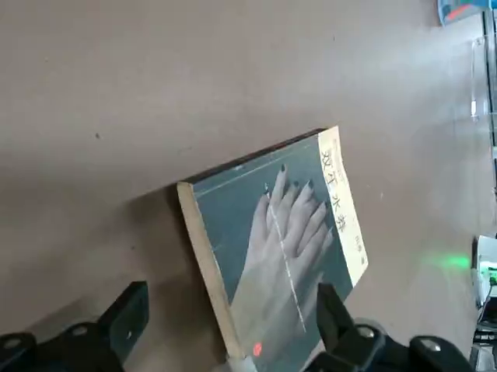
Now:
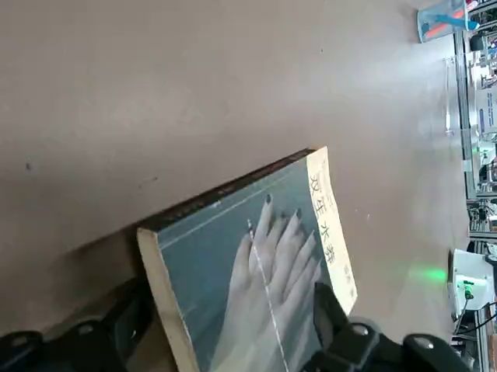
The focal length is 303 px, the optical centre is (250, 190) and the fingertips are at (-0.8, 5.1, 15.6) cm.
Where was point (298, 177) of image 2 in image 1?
[310, 151]
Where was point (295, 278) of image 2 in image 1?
[307, 238]
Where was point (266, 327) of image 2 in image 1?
[281, 274]
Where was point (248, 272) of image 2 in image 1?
[265, 226]
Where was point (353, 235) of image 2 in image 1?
[365, 210]
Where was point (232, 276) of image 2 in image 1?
[252, 227]
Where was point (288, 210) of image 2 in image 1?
[301, 179]
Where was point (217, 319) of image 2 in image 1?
[240, 259]
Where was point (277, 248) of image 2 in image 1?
[291, 210]
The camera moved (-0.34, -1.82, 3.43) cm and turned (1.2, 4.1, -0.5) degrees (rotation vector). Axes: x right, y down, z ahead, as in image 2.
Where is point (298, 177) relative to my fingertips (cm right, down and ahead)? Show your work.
In image 1: (310, 151)
Lens distortion: small
Corrected for the turn = (310, 151) rotated by (-1.2, -4.1, 0.5) degrees = (288, 158)
Parallax in y = 158 − 177 = -19 px
Pixels from centre = 158 − 190 = -32 px
Depth = (focal length × move down − pixels from centre × move ahead) / parallax = (303 × (-1.82) − (-32) × 3.43) / (-19) = (-551.46 − (-109.76)) / (-19) = -441.7 / (-19) = 23.2 cm
Right of the camera = (x − centre x) × depth / focal length = (298 − 250) × 23.2 / 303 = 3.7 cm
Down from the camera = (y − centre y) × depth / focal length = (177 − 190) × 23.2 / 303 = -1.0 cm
Offset = (right, down, depth) − fingertips = (3.7, -1.0, 23.2) − (-0.8, 5.1, 15.6) = (4.5, -6.1, 7.6) cm
Between the fingers? no
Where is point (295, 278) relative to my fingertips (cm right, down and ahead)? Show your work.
In image 1: (307, 238)
Lens distortion: small
Corrected for the turn = (307, 238) rotated by (-1.2, -4.1, 0.5) degrees = (285, 244)
Parallax in y = 244 − 278 = -34 px
Pixels from centre = 244 − 190 = 54 px
Depth = (focal length × move down − pixels from centre × move ahead) / parallax = (303 × (-1.82) − 54 × 3.43) / (-34) = (-551.46 − 185.22) / (-34) = -736.68 / (-34) = 21.7 cm
Right of the camera = (x − centre x) × depth / focal length = (295 − 250) × 21.7 / 303 = 3.2 cm
Down from the camera = (y − centre y) × depth / focal length = (278 − 190) × 21.7 / 303 = 6.3 cm
Offset = (right, down, depth) − fingertips = (3.2, 6.3, 21.7) − (-0.8, 5.1, 15.6) = (4.0, 1.2, 6.1) cm
Between the fingers? no
